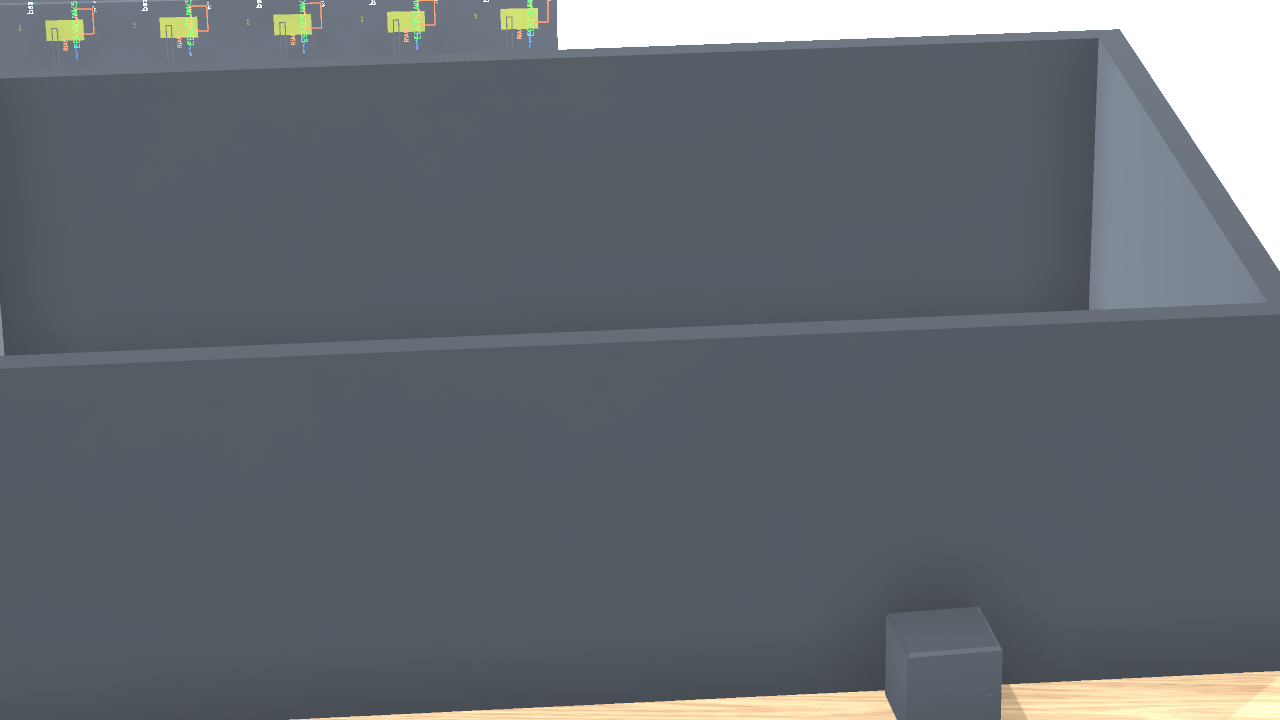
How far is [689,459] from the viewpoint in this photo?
1627mm

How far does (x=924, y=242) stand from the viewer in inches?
79.31

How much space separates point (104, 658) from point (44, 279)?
390 millimetres

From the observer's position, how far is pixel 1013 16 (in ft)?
7.403

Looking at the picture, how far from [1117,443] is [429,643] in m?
0.308

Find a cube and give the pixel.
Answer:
(943, 665)

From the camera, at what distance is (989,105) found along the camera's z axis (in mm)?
1988

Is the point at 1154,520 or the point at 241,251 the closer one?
the point at 1154,520

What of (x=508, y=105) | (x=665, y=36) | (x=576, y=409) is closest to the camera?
(x=576, y=409)

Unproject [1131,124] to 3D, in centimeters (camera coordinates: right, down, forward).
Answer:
(24.5, -11.7, 190.6)

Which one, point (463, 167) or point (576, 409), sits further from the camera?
point (463, 167)

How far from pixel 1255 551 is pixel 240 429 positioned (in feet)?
1.454

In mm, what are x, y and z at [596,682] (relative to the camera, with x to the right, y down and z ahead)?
(-19, 140, 1663)

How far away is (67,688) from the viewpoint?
5.391ft

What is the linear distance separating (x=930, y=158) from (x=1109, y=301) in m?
0.119

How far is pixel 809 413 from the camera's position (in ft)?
5.325

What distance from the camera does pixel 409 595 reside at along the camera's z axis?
5.380 feet

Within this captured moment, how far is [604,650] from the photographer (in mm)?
1658
